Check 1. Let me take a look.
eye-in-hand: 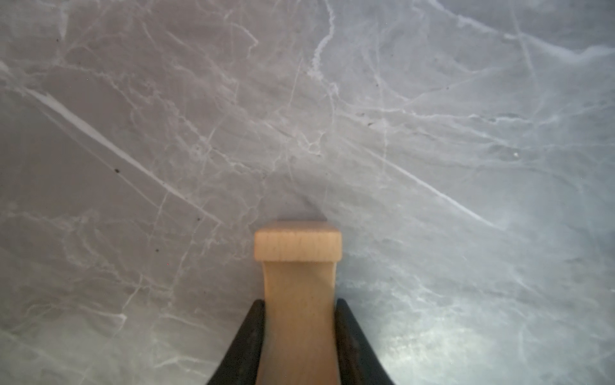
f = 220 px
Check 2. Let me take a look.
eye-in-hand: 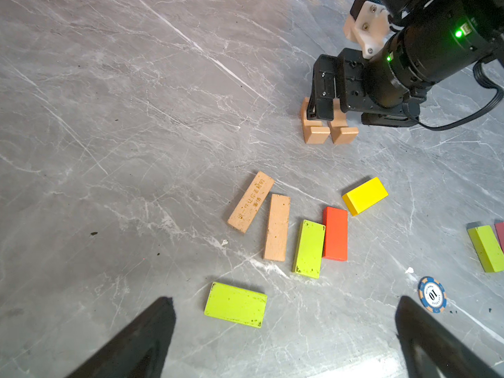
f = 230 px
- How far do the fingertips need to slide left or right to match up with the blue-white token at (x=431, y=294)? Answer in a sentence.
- To line the gripper up with the blue-white token at (x=431, y=294), it needs to move 0.195 metres to the right.
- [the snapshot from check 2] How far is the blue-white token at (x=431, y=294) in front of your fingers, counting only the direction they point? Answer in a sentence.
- Along the gripper's pointing direction, the blue-white token at (x=431, y=294) lies ahead of the fingertips by 0.143 metres.
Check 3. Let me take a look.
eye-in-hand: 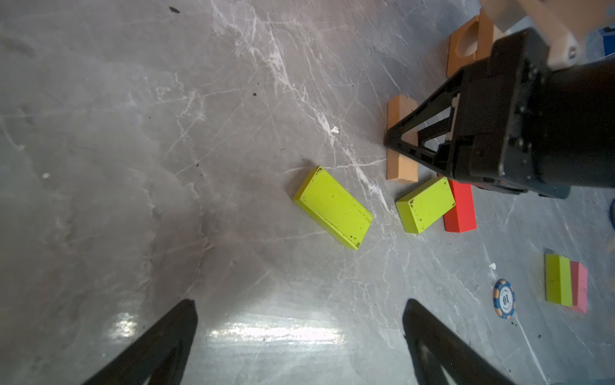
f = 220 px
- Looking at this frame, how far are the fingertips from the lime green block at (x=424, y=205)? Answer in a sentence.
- Right now, the lime green block at (x=424, y=205) is 0.159 metres from the gripper tips.
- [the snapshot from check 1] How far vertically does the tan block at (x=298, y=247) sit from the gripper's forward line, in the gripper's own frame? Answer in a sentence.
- In the wrist view, the vertical jog that puts the tool tip in line with the tan block at (x=298, y=247) is 0.040 metres up.
